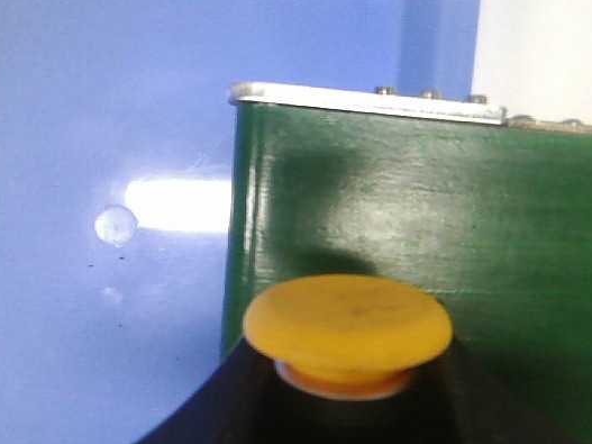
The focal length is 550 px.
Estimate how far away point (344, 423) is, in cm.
10.4
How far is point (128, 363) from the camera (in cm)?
22.6
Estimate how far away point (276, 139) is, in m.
0.161
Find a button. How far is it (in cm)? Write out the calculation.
Position in the image: (345, 336)
Endpoints: (245, 336), (451, 336)
Apparent size = 451 - 245 = 206 px
Real size: about 4.2 cm
Distance from the camera = focal length * real size / apparent size = 550 * 4.2 / 206 = 11.2 cm
